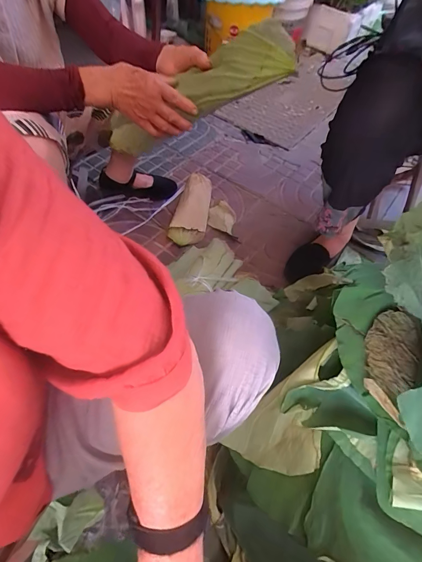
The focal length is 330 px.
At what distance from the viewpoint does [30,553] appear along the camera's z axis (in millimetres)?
519

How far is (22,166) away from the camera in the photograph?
16.8 cm

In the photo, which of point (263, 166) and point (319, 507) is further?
point (263, 166)

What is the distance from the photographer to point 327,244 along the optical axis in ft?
2.865

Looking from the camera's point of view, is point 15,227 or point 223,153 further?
point 223,153

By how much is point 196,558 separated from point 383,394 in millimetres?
281

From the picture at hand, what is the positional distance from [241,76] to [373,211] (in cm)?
62.9

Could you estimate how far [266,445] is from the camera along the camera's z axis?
0.507m

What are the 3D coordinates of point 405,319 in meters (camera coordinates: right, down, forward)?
(0.280, 0.056, 0.475)

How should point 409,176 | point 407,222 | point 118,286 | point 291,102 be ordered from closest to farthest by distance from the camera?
point 118,286 → point 407,222 → point 409,176 → point 291,102

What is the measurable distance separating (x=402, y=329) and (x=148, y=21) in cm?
160.9

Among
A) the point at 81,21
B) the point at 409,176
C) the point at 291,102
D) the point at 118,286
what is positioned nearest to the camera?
the point at 118,286

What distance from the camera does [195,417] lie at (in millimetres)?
271

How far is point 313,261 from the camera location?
0.874 meters

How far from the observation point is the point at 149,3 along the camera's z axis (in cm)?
136.4

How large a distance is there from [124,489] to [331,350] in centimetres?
44.0

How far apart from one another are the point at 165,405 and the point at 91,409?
135 mm

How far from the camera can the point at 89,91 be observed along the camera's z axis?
53.4cm

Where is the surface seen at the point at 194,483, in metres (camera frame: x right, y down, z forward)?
(-0.014, 0.168, 0.274)

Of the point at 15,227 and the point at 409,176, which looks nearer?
the point at 15,227

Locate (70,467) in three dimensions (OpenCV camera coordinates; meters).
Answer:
(-0.151, 0.200, 0.354)

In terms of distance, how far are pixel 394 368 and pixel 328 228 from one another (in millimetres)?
369

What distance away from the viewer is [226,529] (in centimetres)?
51.2
